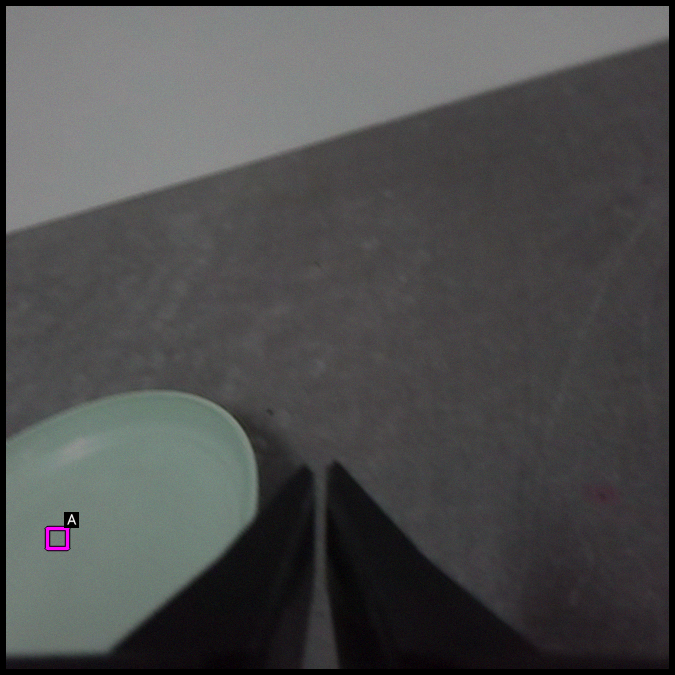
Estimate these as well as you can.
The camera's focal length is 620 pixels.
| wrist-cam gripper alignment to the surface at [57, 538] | Left by 12.9 cm; down by 13.4 cm |
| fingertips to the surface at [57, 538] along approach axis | 15.0 cm |
